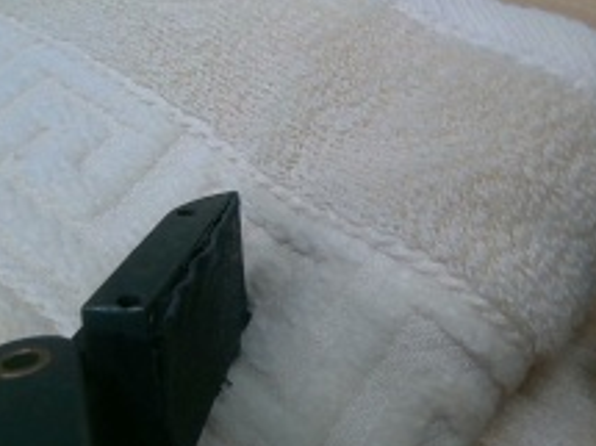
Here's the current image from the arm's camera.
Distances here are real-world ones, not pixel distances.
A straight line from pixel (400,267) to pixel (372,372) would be 16 millimeters long.
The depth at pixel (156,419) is 66 millimeters.
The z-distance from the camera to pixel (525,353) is 85 millimeters.
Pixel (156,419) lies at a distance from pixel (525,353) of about 51 millimeters.
